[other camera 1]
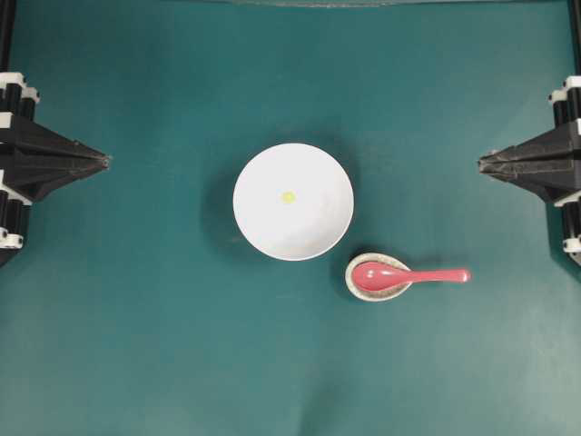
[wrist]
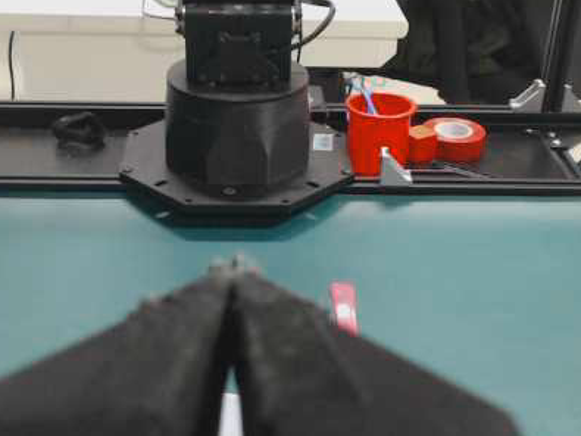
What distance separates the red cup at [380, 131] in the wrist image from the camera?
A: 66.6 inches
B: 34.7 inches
B: 34.7 inches
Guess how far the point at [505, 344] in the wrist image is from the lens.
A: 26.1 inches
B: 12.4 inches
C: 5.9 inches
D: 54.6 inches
A: 26.1 inches
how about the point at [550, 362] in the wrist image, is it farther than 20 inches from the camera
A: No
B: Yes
B: Yes
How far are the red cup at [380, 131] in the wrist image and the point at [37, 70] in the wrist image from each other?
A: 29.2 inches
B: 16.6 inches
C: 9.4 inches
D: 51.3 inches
A: 29.2 inches
